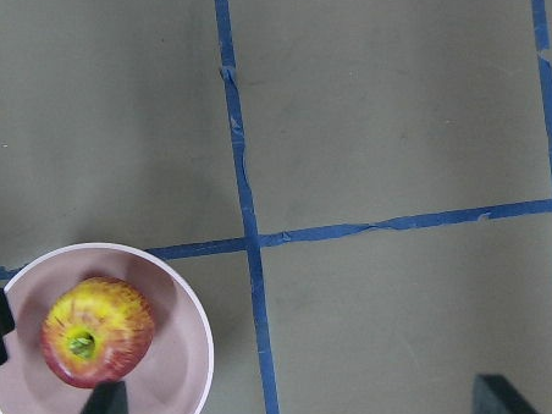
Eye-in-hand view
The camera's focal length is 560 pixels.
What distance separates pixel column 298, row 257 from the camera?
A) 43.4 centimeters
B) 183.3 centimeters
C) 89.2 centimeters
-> A) 43.4 centimeters
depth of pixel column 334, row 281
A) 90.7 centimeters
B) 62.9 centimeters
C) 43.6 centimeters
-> C) 43.6 centimeters
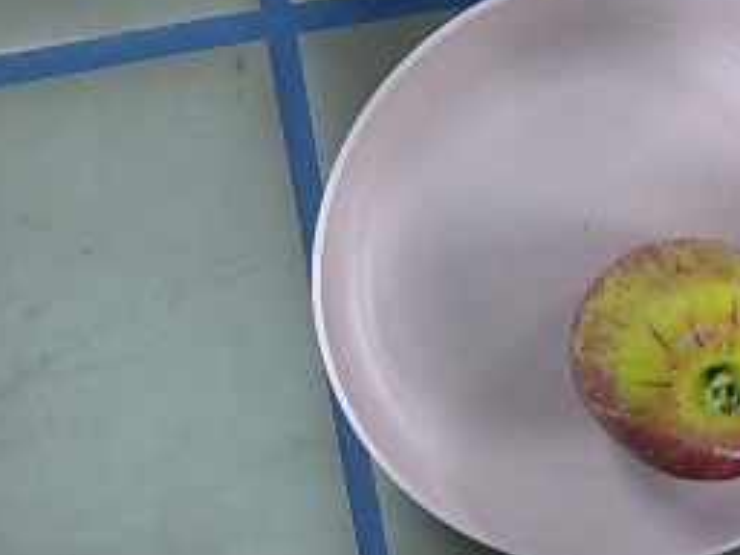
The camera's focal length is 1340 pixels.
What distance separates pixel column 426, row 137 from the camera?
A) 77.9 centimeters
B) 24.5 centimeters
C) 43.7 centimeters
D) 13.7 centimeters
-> C) 43.7 centimeters
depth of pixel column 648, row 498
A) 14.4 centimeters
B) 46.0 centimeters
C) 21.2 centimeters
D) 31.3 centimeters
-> B) 46.0 centimeters
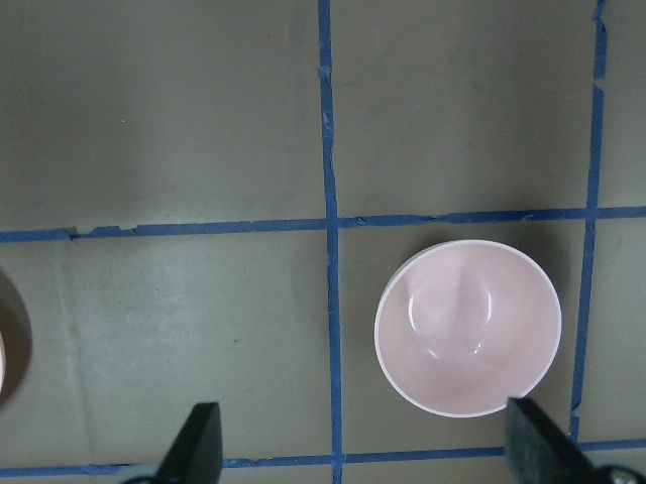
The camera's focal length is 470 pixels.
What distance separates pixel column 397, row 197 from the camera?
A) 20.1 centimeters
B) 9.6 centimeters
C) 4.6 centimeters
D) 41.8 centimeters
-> D) 41.8 centimeters
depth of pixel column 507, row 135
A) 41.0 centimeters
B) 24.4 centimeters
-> A) 41.0 centimeters
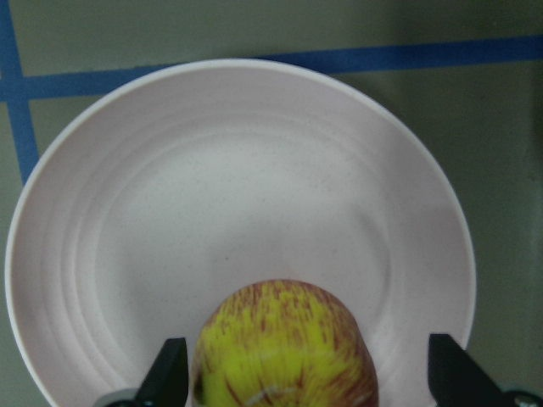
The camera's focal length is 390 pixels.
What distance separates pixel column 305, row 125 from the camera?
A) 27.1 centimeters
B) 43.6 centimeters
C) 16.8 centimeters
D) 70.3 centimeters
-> C) 16.8 centimeters
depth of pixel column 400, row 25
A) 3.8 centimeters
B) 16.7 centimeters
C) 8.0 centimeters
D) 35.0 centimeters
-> B) 16.7 centimeters
